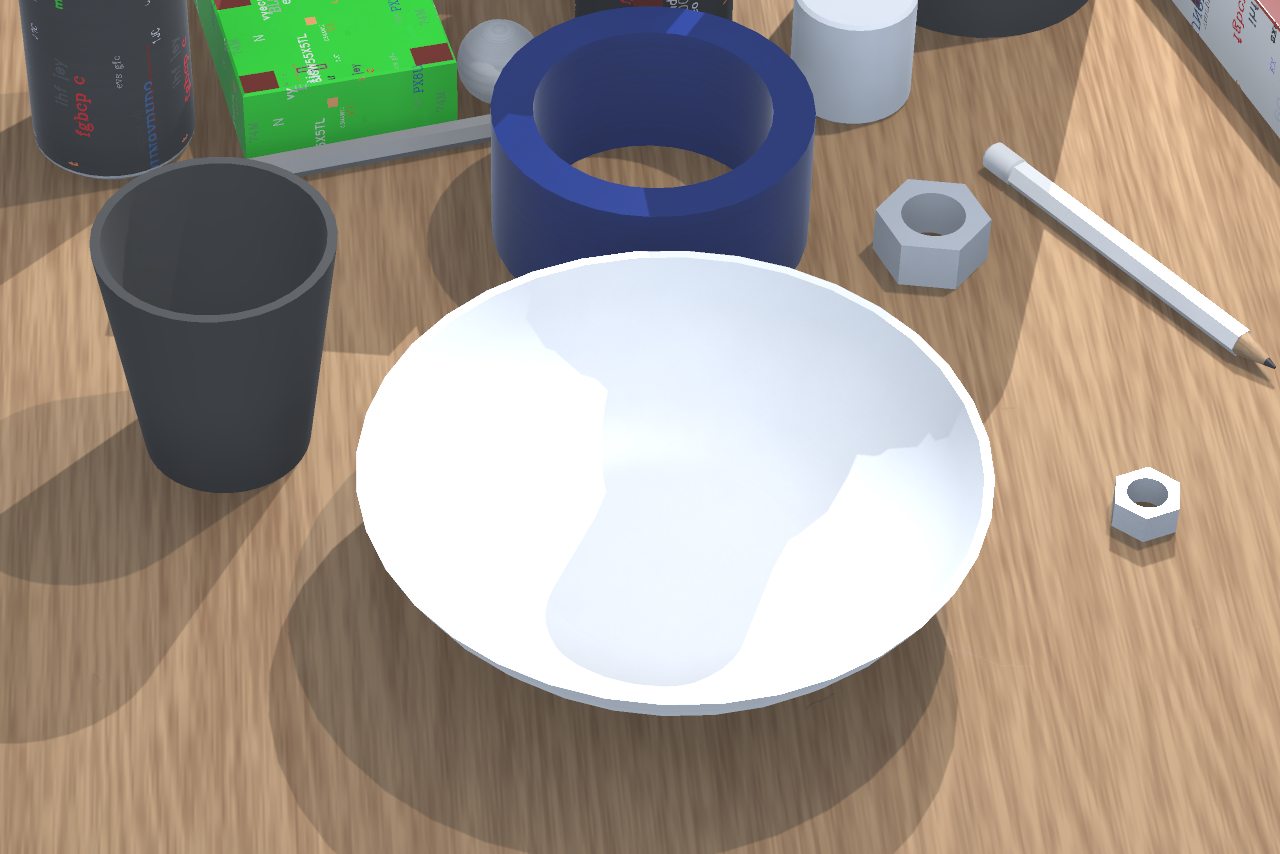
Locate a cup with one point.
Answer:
[219, 260]

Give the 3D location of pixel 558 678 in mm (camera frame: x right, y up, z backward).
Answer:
(-22, -69, -1107)

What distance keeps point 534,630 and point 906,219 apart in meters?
0.212

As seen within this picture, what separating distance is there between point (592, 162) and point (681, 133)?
31 millimetres

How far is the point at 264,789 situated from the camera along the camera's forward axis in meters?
1.134

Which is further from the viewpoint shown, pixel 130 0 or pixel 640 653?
pixel 130 0

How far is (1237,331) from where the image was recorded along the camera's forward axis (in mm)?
1262

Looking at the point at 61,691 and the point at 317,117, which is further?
the point at 317,117

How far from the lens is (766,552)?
1.197 meters

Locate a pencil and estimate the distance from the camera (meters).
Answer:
[1124,254], 1.288 meters

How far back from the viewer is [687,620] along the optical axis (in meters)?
1.177

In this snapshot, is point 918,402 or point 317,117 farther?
point 317,117

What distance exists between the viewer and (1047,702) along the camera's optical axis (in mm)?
1163

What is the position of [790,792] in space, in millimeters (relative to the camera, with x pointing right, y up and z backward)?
(42, -103, -1137)

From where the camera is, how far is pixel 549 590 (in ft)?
3.887

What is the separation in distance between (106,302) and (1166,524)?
12.65 inches

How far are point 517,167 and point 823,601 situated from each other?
175 mm

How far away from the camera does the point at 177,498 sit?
3.983 feet

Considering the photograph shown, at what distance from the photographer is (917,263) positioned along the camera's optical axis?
1.281 m
